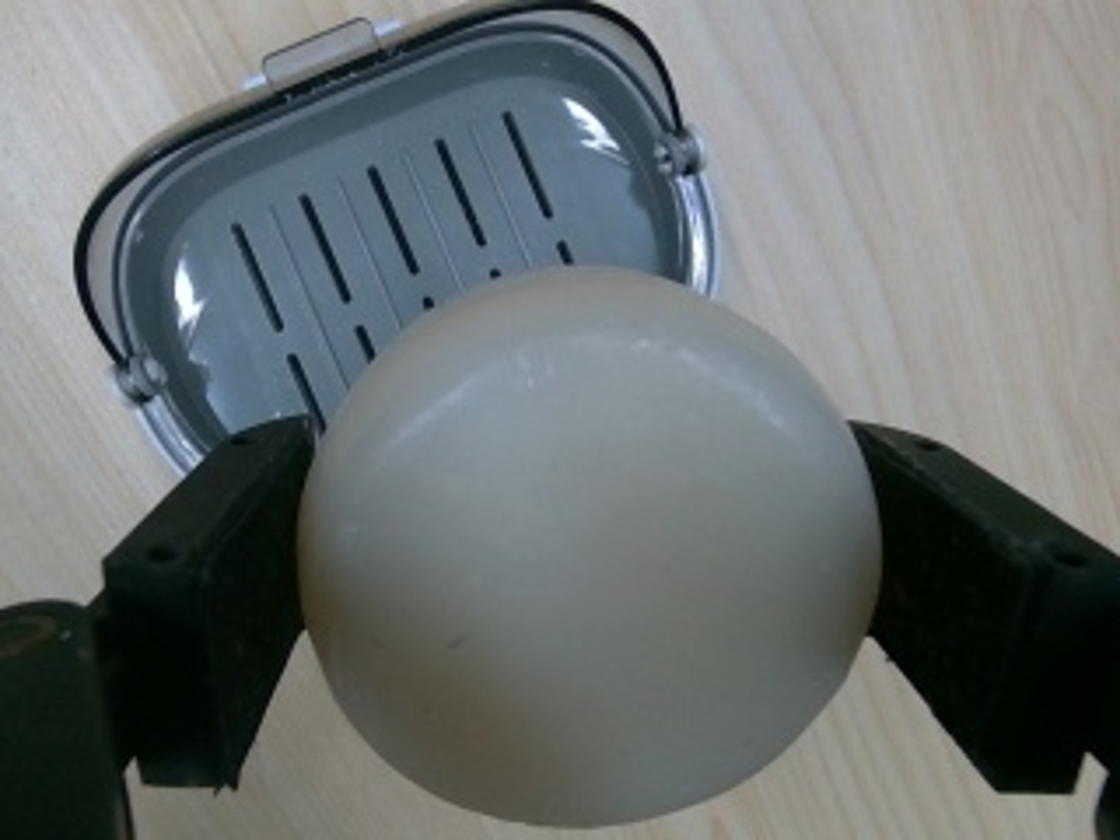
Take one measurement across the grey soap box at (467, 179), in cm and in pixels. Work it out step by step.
Real size: about 13.9 cm
Edge pixels: (90, 312), (678, 106)
Size in pixels = sqrt((678 - 90)^2 + (312 - 106)^2) = 623 px
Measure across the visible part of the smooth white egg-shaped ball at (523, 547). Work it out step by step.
Real size: about 6.3 cm
Edge pixels: (302, 547), (876, 547)
Size in pixels = 876 - 302 = 574 px
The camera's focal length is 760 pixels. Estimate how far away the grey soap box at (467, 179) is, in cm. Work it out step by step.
Depth = focal length * real size / size in pixels = 760 * 13.9 / 623 = 17.0 cm
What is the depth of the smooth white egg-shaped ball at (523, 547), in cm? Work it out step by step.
Depth = focal length * real size / size in pixels = 760 * 6.3 / 574 = 8.3 cm
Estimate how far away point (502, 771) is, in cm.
8.5
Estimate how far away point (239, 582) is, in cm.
7.3
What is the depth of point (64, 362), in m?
0.199
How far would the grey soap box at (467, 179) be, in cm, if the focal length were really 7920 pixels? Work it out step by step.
Depth = focal length * real size / size in pixels = 7920 * 13.9 / 623 = 176.7 cm
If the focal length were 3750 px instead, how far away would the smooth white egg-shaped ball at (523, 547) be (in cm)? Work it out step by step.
Depth = focal length * real size / size in pixels = 3750 * 6.3 / 574 = 41.2 cm
